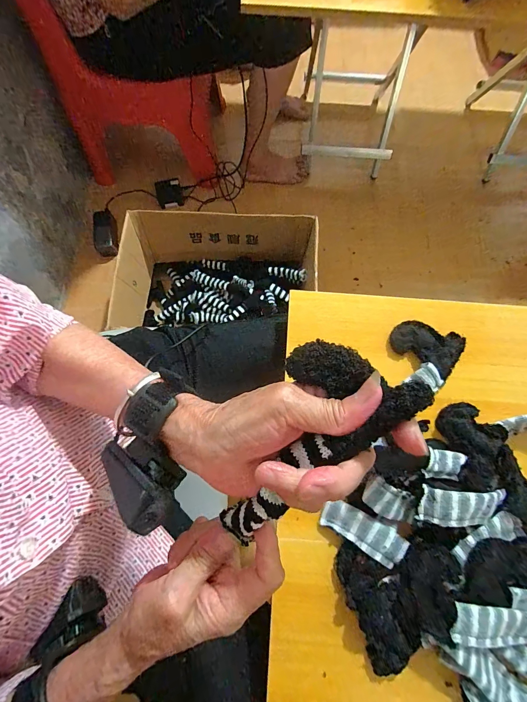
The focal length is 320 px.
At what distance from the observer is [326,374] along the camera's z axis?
0.185 meters

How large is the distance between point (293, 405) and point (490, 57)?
1574mm

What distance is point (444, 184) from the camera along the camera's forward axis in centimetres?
103.7

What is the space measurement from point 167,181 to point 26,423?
947 millimetres

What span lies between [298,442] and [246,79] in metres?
0.960

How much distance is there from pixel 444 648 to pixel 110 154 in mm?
1226

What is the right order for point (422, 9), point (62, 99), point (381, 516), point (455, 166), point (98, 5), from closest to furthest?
point (381, 516) → point (422, 9) → point (98, 5) → point (62, 99) → point (455, 166)

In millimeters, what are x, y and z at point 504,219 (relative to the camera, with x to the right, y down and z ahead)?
(747, -408, 999)

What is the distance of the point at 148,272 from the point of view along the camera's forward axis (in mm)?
914

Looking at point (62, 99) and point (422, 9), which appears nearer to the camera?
point (422, 9)

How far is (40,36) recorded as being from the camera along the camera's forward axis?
2.303 ft

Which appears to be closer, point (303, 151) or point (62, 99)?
point (62, 99)

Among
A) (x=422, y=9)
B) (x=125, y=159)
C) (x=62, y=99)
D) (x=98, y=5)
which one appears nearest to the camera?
(x=422, y=9)

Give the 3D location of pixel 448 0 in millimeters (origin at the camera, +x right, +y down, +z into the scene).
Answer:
(321, -607, 558)

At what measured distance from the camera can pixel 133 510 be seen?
0.198 m

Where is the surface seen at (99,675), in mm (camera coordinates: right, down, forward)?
(-108, 213, 211)

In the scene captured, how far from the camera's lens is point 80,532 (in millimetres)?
266

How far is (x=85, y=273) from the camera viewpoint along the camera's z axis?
3.115 feet

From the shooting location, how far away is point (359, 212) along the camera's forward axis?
102.6cm

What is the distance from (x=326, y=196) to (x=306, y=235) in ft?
1.023

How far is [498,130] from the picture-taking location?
1.027m

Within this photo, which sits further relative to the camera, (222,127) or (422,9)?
(222,127)

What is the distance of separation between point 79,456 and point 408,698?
1.286 feet
